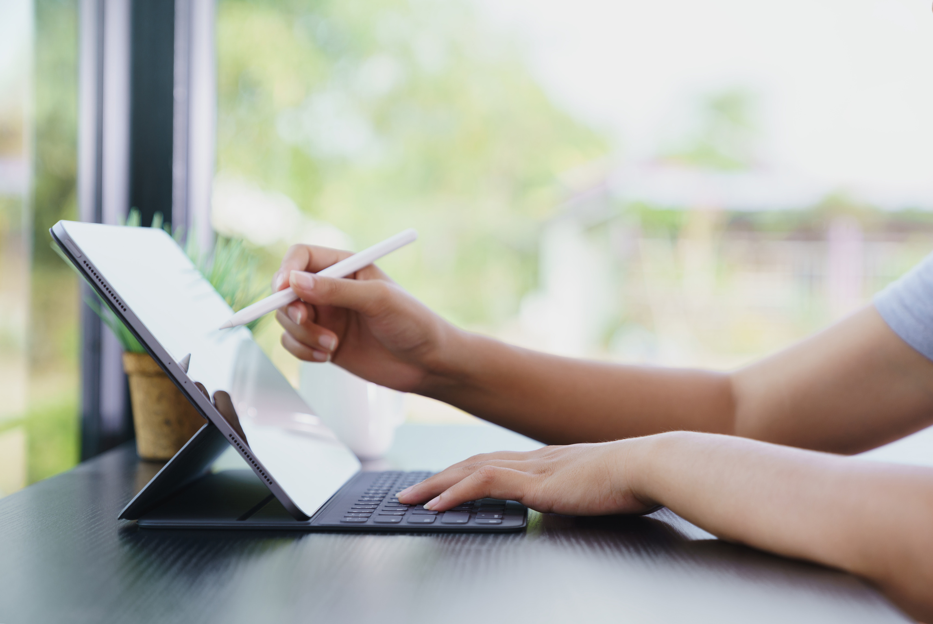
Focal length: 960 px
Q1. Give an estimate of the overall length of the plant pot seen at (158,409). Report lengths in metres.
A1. 0.084

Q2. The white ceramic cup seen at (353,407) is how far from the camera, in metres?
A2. 0.754

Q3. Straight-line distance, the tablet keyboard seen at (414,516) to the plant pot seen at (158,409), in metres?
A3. 0.302

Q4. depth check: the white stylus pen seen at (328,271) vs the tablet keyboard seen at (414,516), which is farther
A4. white stylus pen

